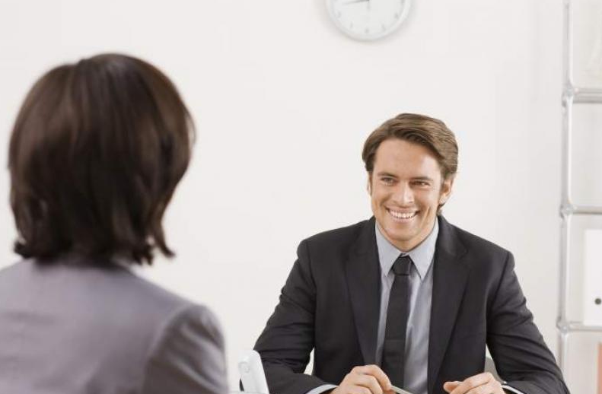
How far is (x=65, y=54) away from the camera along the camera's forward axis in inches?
151

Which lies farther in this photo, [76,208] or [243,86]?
[243,86]

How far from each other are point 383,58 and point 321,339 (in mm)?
1713

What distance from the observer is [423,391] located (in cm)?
220

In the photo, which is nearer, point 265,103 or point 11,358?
point 11,358

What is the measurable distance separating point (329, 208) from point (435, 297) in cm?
153

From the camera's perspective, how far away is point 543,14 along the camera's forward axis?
145 inches

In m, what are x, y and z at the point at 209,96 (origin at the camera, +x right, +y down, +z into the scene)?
(-0.37, -0.41, 3.78)

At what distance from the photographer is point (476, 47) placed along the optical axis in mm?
3710

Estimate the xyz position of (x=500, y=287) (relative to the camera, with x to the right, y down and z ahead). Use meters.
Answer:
(0.49, 0.22, 2.29)

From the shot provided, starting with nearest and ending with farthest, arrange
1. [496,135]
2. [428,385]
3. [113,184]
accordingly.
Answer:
[113,184] < [428,385] < [496,135]

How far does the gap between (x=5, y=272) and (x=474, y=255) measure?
1.50m

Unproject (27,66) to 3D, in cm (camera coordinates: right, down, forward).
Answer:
(-116, -55, 388)

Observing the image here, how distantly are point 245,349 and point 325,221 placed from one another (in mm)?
618

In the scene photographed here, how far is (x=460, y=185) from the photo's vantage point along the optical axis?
3715 mm

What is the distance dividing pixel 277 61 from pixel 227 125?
1.08 feet

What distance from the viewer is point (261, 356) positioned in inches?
88.2

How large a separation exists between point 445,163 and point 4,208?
227 centimetres

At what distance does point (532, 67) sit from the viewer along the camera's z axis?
370 cm

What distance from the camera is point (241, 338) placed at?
3819 mm

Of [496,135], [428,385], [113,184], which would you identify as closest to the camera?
[113,184]

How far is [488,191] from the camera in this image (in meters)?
3.71
